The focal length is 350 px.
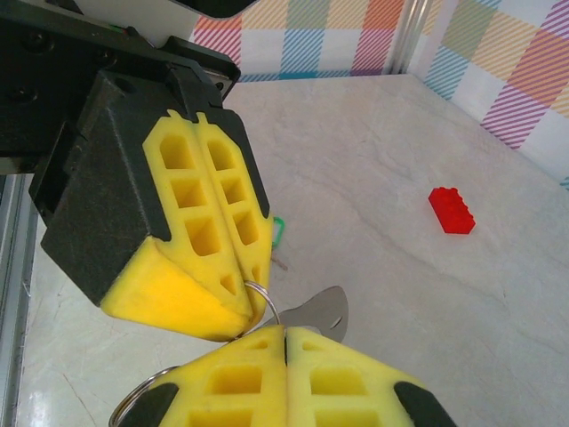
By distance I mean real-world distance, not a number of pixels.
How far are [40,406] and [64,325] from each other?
0.206 ft

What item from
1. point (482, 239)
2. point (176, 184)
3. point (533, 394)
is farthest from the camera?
point (482, 239)

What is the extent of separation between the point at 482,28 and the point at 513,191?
0.321m

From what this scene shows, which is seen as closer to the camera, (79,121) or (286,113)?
(79,121)

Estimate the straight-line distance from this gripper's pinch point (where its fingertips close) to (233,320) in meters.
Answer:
0.016

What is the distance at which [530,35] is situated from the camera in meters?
0.549

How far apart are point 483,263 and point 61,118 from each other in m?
0.428

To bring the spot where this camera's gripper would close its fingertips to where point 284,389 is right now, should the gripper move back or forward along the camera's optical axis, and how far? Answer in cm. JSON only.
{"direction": "back", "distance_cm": 3.1}

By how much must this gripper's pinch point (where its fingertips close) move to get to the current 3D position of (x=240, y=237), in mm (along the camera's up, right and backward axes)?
(28, -14, -20)

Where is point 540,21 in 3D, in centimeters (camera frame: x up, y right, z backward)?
(29.6, 40.0, -53.3)

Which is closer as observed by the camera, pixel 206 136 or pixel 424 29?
pixel 206 136

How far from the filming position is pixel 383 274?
371mm

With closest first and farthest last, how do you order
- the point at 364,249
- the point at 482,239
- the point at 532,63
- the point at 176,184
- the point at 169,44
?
the point at 176,184 → the point at 169,44 → the point at 364,249 → the point at 482,239 → the point at 532,63

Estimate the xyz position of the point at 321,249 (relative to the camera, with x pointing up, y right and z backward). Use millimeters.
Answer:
(-38, 45, -385)

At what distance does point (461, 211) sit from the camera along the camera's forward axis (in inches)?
16.80

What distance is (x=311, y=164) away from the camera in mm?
493

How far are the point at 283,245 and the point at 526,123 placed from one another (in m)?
0.486

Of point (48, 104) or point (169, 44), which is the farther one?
point (169, 44)

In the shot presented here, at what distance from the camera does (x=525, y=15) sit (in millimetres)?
551

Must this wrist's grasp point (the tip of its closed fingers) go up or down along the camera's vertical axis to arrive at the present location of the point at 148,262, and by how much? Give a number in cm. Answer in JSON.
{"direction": "up", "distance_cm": 2.4}

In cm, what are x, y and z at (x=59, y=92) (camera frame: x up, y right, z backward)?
(3.3, -5.9, -9.2)

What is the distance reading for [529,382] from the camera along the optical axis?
1.001 feet

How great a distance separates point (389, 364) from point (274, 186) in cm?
24.6

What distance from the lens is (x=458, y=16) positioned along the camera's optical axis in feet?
2.162

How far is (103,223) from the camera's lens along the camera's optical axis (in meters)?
0.089

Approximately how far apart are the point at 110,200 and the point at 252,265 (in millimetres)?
43

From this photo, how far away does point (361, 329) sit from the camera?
1.058 feet
